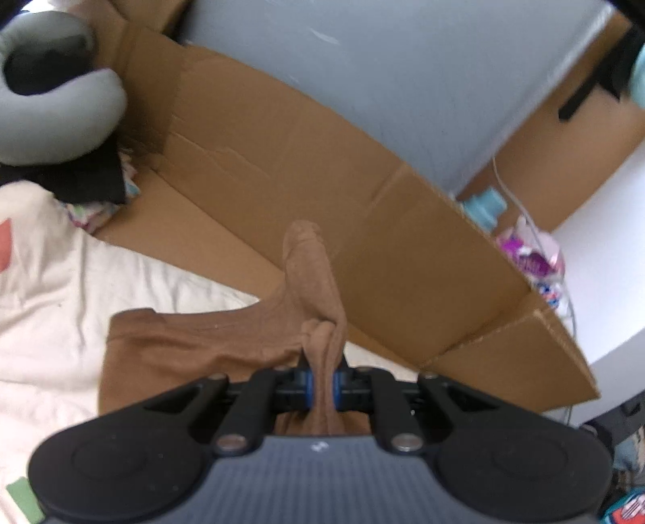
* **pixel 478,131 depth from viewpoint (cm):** 25
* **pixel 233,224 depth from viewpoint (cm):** 37
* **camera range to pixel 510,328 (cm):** 29
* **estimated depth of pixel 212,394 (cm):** 8
